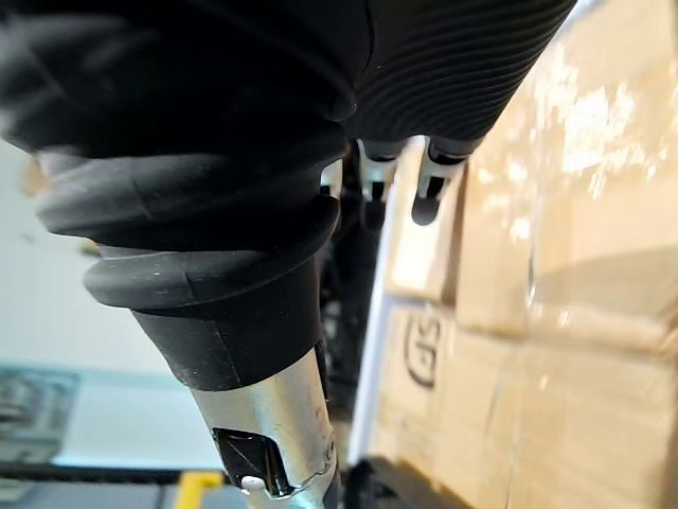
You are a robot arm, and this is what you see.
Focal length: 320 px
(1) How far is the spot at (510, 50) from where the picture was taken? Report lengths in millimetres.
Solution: 64 mm
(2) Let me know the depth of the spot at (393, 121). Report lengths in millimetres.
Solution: 87 mm
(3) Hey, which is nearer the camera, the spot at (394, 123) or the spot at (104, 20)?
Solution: the spot at (104, 20)
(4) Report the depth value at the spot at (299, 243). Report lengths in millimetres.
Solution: 68 mm
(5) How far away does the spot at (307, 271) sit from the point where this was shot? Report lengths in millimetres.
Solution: 81 mm
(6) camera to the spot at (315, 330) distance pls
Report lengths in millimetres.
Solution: 90 mm
